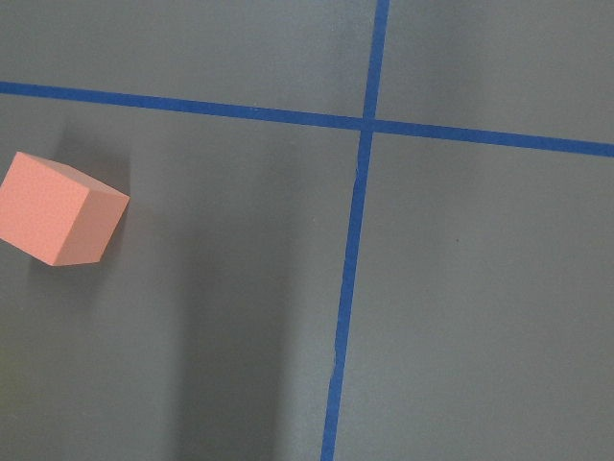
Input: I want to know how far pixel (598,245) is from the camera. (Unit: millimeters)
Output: 346
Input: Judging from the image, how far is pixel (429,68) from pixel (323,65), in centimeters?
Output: 8.5
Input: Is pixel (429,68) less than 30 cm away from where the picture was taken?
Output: no
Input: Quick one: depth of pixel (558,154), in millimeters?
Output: 347
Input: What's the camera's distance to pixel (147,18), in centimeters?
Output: 36.9
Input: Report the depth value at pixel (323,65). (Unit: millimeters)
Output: 360
